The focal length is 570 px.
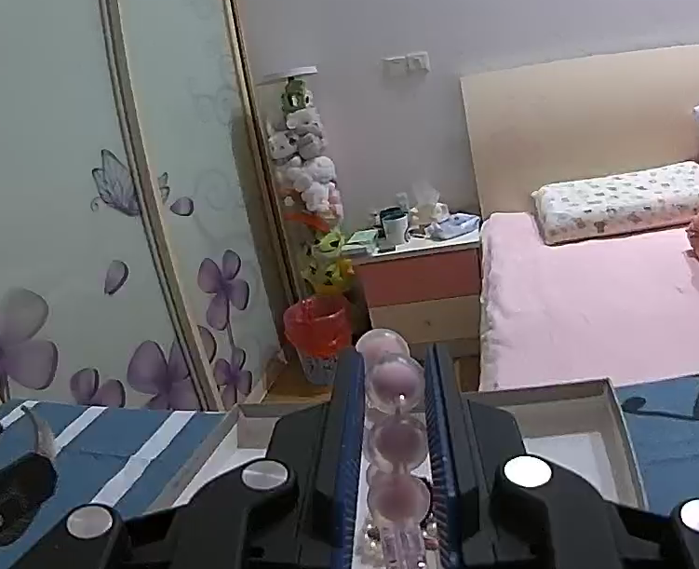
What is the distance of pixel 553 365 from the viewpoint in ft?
3.638

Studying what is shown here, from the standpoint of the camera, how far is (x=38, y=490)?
18.2 centimetres

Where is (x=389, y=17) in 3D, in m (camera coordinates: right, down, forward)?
(0.151, -1.069, 2.133)

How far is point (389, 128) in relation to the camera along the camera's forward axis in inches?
89.61

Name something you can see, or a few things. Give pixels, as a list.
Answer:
- pink bead bracelet (396, 443)

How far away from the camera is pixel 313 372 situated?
7.187 ft

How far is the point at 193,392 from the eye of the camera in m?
1.792

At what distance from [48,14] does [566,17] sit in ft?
6.035

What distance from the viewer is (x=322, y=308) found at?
2.254 metres

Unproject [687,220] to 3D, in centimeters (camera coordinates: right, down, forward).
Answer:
(107.9, -18.4, 160.9)

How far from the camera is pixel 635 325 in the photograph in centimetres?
116.0

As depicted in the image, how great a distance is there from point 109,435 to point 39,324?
79.4 cm

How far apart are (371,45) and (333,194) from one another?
24.80 inches

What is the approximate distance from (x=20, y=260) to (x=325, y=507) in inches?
52.42

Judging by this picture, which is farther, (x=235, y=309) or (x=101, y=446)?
(x=235, y=309)

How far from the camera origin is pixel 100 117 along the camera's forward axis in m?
1.478

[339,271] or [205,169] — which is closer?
[205,169]

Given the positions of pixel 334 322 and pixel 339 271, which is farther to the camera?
pixel 339 271
